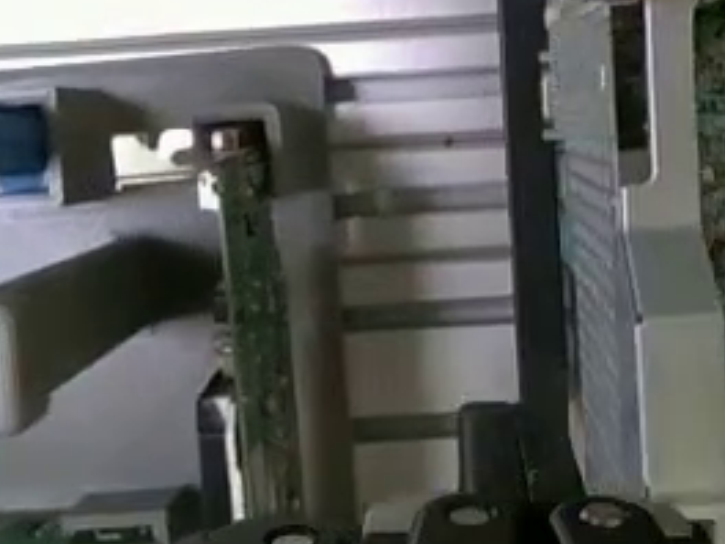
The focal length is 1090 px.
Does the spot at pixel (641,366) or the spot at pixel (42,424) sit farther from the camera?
the spot at pixel (42,424)
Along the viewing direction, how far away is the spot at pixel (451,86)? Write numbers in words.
fifteen inches
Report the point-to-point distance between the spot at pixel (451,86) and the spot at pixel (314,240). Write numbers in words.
three inches
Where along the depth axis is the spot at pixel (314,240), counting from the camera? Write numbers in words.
fifteen inches
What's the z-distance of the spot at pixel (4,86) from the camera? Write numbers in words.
fifteen inches
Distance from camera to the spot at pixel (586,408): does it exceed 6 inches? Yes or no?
yes
